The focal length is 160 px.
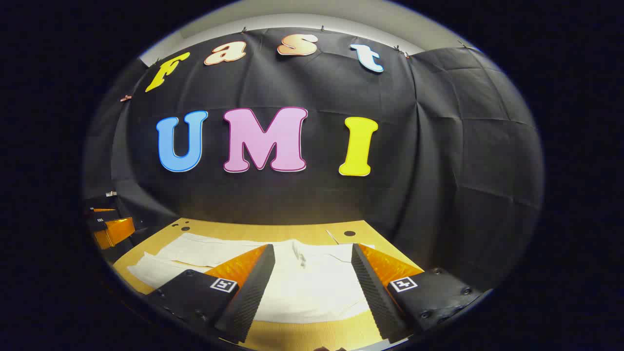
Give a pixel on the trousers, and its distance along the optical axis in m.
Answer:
[312, 288], 0.326 m

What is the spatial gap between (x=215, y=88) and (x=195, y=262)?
0.82 metres

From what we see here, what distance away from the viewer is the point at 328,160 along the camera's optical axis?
0.69m

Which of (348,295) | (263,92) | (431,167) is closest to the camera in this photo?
(348,295)

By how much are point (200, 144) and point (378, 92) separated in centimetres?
89.0

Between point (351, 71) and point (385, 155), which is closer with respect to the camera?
point (351, 71)

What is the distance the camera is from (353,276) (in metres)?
0.38

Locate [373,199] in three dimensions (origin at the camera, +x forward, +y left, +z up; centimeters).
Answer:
(81.5, -33.7, -12.7)

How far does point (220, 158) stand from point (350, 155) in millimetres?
587

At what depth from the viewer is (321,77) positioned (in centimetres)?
55.1

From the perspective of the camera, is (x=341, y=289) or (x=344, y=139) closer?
(x=341, y=289)

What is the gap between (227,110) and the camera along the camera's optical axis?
54.0cm

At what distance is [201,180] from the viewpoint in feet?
2.00

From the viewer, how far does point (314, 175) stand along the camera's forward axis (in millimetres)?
700

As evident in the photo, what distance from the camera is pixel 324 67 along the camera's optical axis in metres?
0.54

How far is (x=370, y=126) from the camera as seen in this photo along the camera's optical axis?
0.66m

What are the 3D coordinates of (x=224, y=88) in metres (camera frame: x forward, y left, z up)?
(0.502, 0.391, 0.457)

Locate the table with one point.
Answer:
(302, 336)

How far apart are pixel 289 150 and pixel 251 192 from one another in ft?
0.91
